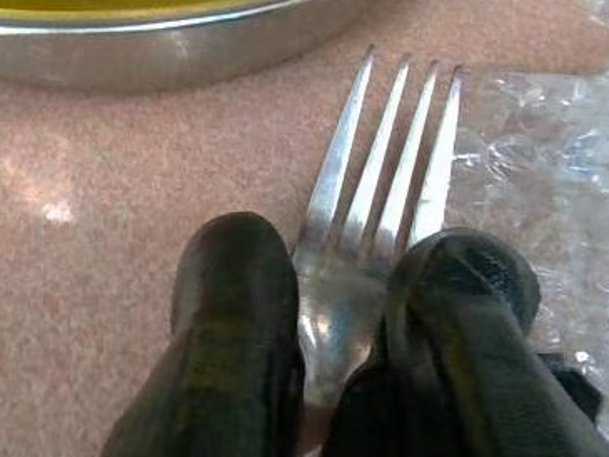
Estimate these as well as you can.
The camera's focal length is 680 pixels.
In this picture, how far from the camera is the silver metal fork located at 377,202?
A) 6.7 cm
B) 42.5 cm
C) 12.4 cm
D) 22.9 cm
C
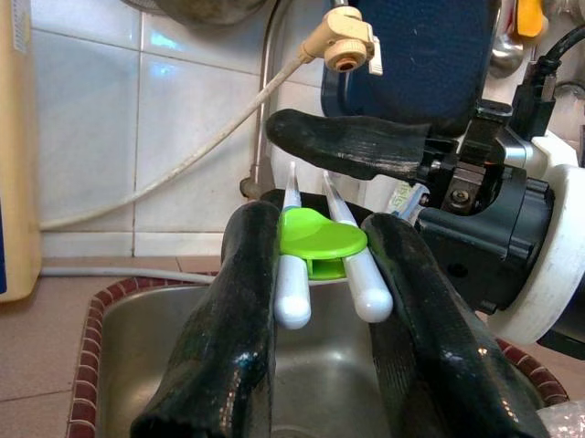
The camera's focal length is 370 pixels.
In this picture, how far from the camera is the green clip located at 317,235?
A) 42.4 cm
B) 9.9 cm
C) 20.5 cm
B
